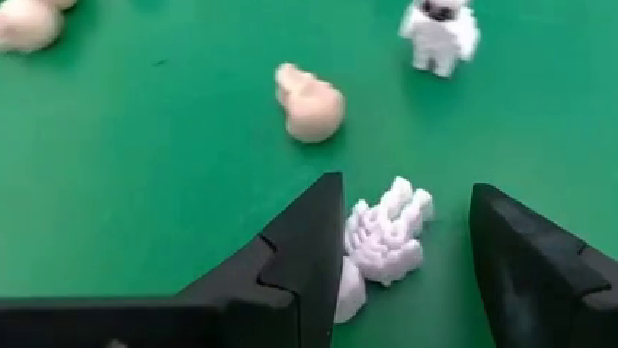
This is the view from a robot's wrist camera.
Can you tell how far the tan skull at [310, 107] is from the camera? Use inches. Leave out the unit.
4.5
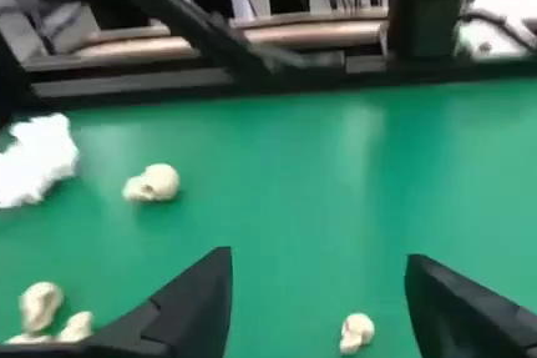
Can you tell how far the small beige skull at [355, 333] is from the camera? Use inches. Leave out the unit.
7.2
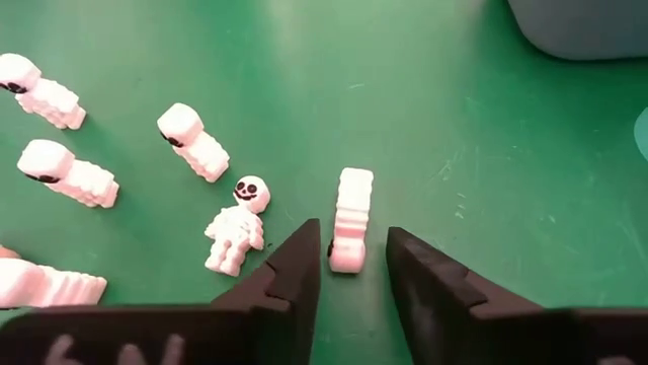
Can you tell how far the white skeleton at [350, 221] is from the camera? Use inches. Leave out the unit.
4.5
